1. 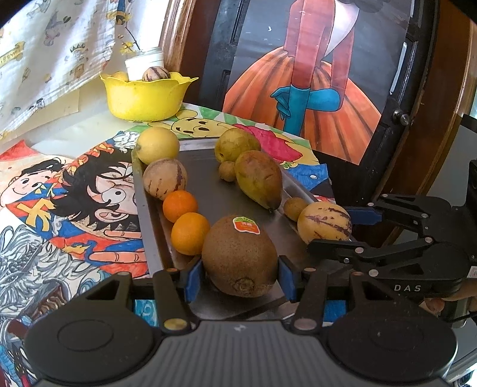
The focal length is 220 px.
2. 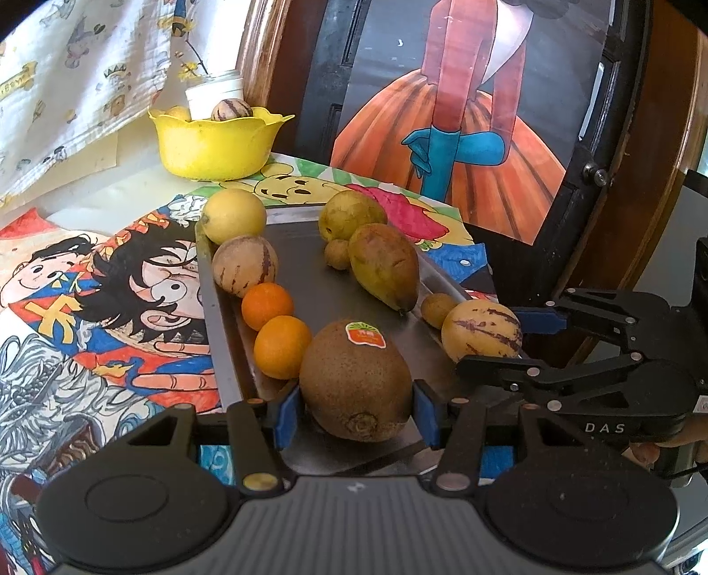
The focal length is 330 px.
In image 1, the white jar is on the left.
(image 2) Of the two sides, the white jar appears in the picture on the left.
